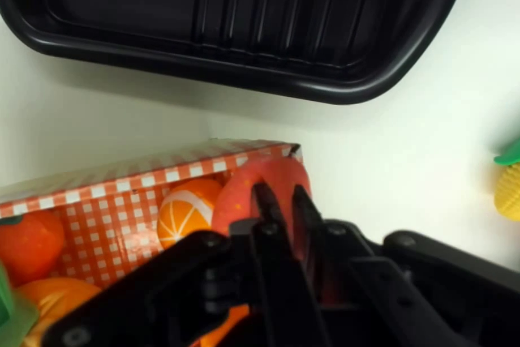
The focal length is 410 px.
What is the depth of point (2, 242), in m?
0.243
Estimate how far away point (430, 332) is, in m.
0.078
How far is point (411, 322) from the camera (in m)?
0.082
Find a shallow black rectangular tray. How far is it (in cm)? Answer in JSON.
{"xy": [310, 27], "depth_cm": 24.1}
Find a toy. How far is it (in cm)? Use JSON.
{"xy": [24, 238], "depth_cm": 24.6}
